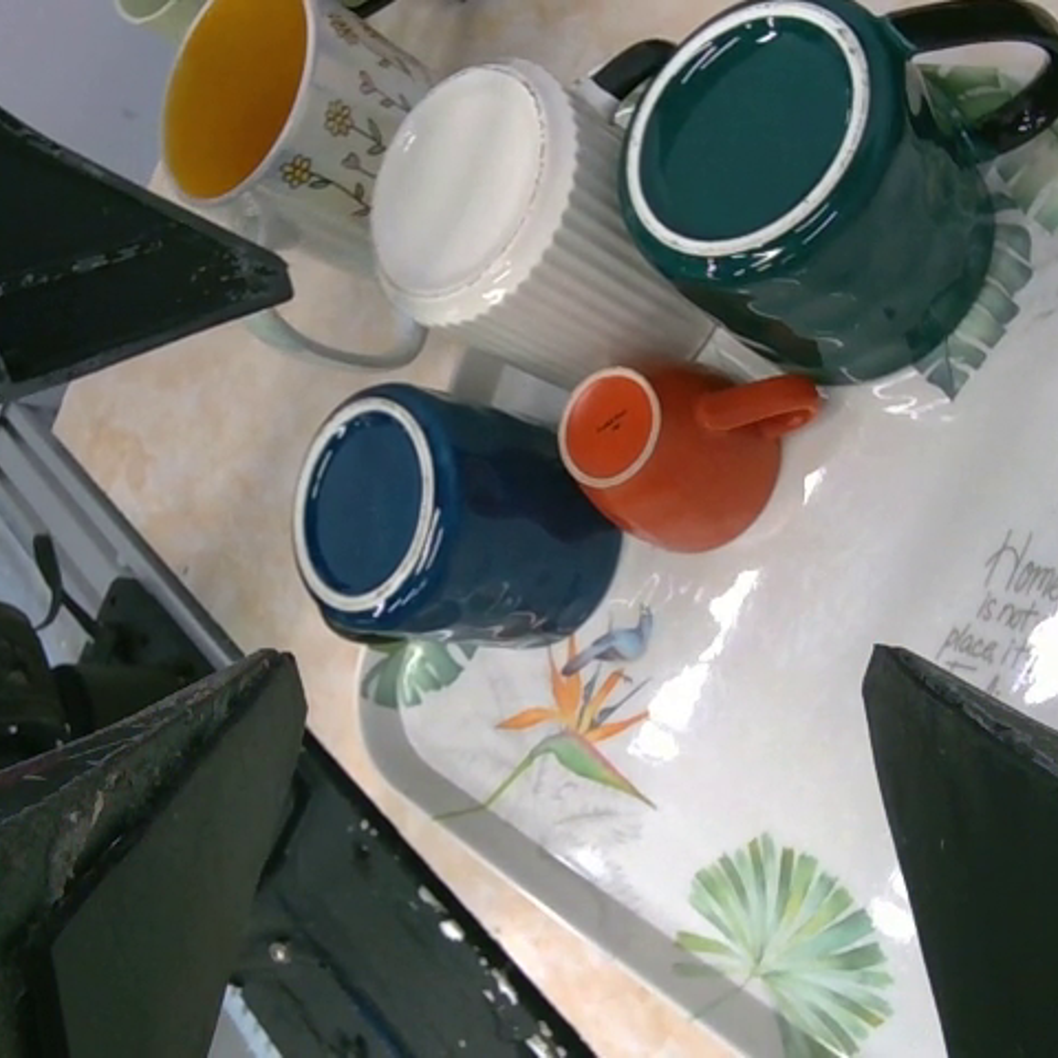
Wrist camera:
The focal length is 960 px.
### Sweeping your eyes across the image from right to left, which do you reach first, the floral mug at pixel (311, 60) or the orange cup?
The orange cup

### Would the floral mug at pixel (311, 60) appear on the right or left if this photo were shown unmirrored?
Left

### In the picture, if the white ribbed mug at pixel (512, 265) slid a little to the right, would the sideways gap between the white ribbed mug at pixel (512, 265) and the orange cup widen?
No

